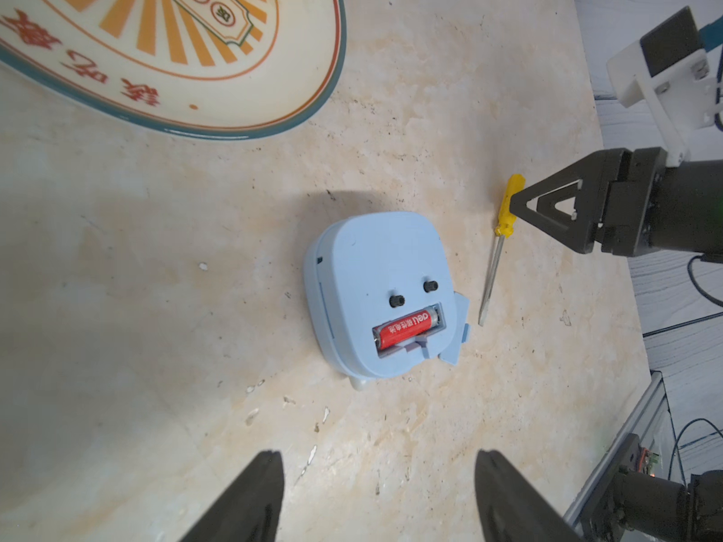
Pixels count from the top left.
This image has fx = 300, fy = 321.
Operator: I'd like to know which is nearer the camera: the surface at (477, 371) or the surface at (86, 455). Format: JSON
Robot: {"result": "surface at (86, 455)"}
Operator: Find the distance between the surface at (255, 29) and the surface at (320, 189). Measure in millimeters. Format: JSON
Robot: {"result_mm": 89}
Operator: Depth of the surface at (47, 443) from the viewer (millimeters)? Format: JSON
Robot: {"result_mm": 115}
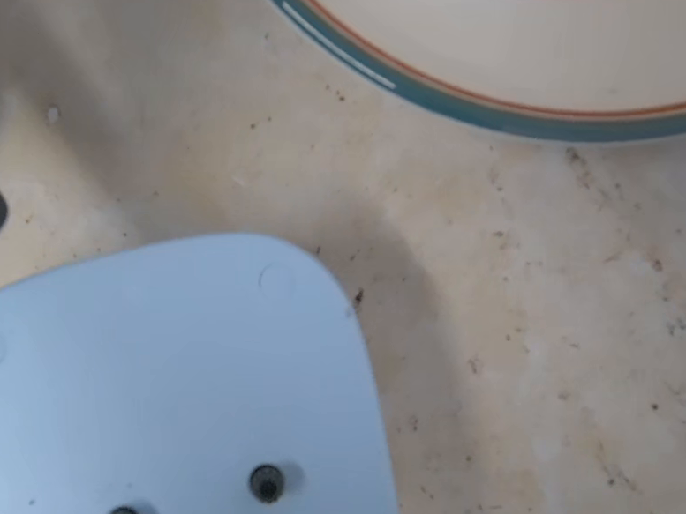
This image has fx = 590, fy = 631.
Operator: I'd like to know which is nearer the camera: the surface at (27, 78) or the surface at (169, 257). Format: JSON
Robot: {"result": "surface at (169, 257)"}
Operator: Find the distance between the surface at (132, 39) and the surface at (652, 328). Measure in millimeters. Format: JSON
Robot: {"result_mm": 150}
Operator: Depth of the surface at (652, 328) from the viewer (millimeters)? Format: JSON
Robot: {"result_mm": 165}
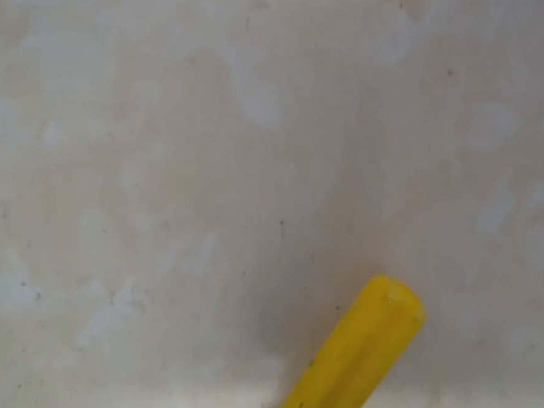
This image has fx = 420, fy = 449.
Operator: Find the distance between the surface at (161, 316) and the surface at (350, 252). Measure in millimeters. Format: JSON
Robot: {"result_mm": 59}
Operator: Depth of the surface at (350, 252) from the viewer (millimeters)? Format: JSON
Robot: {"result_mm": 118}
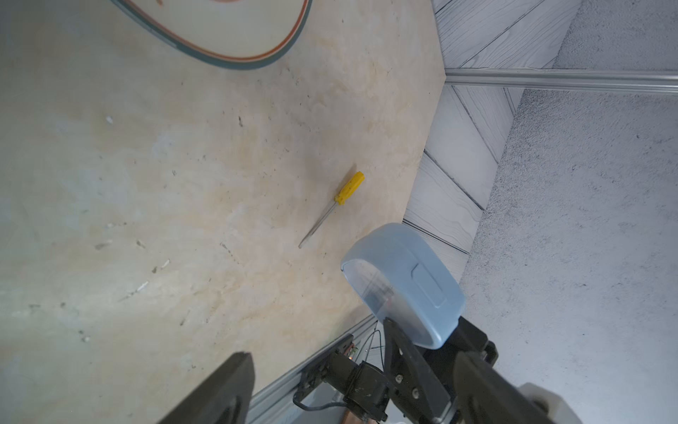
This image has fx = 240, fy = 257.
Operator: Find the distance between the surface at (238, 201) and the surface at (254, 140). Measure in millimeters. Format: JSON
Robot: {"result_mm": 59}
Operator: Depth of the surface at (147, 71) from the viewer (millimeters)? Format: JSON
Robot: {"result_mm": 156}
